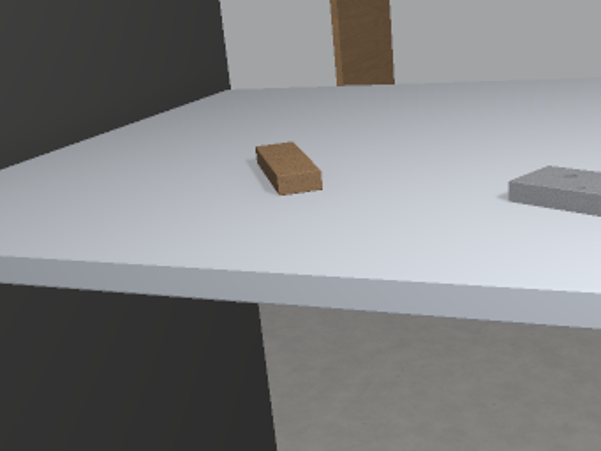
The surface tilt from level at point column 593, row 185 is 2°.
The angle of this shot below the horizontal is 17°.
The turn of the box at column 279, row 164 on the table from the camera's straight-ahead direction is 9°.
